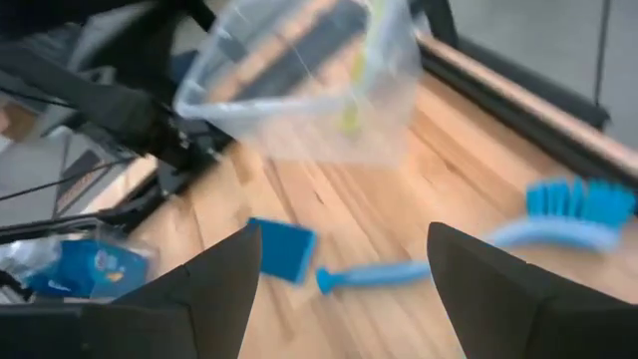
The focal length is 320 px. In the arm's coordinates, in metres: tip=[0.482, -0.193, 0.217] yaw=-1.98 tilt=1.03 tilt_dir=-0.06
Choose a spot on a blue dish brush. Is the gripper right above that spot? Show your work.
Blue dish brush: pixel (579, 214)
Spot straight below the gripper: (460, 327)
Gap right in the picture: about 0.105 m
Gap up in the picture: about 0.066 m
Picture right, in the arm's axes = (cos(yaw), sin(yaw)) = (cos(-1.98), sin(-1.98)) = (-0.398, -0.917)
Picture up, in the arm's axes = (-sin(yaw), cos(yaw)) = (0.917, -0.398)
Move = gap right * picture right + gap up * picture up = 0.105 * (-0.398, -0.917) + 0.066 * (0.917, -0.398) = (0.019, -0.123) m
Goal = tip + move = (0.482, -0.193) + (0.019, -0.123) = (0.501, -0.316) m
Length of the move = sqrt(0.019^2 + (-0.123)^2) = 0.124 m
Lined up (within 0.02 m)? 0.124 >= 0.02, so no
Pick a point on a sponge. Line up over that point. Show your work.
Sponge: pixel (289, 240)
Spot straight below the gripper: (460, 327)
Gap right in the picture: about -0.164 m
Gap up in the picture: about 0.105 m
Picture right, in the arm's axes = (cos(yaw), sin(yaw)) = (cos(-1.98), sin(-1.98)) = (-0.398, -0.917)
Picture up, in the arm's axes = (-sin(yaw), cos(yaw)) = (0.917, -0.398)
Move = gap right * picture right + gap up * picture up = -0.164 * (-0.398, -0.917) + 0.105 * (0.917, -0.398) = (0.162, 0.109) m
Goal = tip + move = (0.482, -0.193) + (0.162, 0.109) = (0.644, -0.084) m
Length of the move = sqrt(0.162^2 + 0.109^2) = 0.195 m
Lined up before moving (within 0.02 m)? 0.195 >= 0.02, so no
